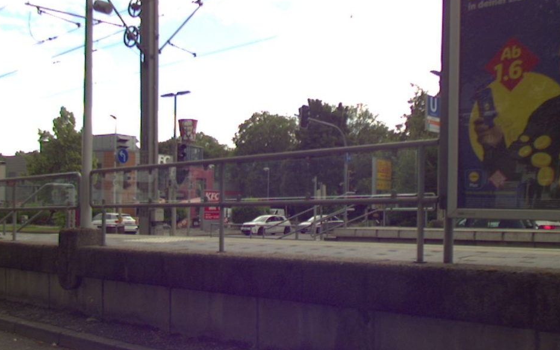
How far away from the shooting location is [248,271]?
5.25 meters

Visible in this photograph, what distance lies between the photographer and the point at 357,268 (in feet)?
15.0

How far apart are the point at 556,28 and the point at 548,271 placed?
151cm

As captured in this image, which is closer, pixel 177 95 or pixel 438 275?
pixel 438 275

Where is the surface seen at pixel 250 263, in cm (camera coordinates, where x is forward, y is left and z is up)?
(520, 26, -75)

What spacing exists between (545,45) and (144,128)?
12381 millimetres

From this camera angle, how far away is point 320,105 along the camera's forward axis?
2645 inches

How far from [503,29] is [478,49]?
198 millimetres

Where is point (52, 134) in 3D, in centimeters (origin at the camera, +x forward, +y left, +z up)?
(4734, 1818, 310)

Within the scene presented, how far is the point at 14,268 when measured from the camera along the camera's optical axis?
8.10m

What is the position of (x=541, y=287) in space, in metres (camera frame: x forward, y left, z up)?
(3.67, -1.57, -0.66)

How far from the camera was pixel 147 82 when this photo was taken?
15150mm

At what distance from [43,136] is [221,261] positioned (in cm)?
4522

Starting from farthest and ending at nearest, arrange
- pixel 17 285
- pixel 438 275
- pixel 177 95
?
1. pixel 177 95
2. pixel 17 285
3. pixel 438 275

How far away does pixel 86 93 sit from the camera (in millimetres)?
7320

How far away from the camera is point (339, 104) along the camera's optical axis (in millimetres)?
67538

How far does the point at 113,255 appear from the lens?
6430mm

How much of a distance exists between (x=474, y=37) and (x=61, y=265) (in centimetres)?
527

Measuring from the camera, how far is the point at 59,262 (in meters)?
7.16

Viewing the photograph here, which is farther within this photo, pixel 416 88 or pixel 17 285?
pixel 416 88

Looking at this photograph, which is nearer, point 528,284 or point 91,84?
point 528,284

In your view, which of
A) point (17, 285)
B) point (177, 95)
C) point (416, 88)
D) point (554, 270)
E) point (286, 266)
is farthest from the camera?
point (416, 88)

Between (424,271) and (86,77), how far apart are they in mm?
4944
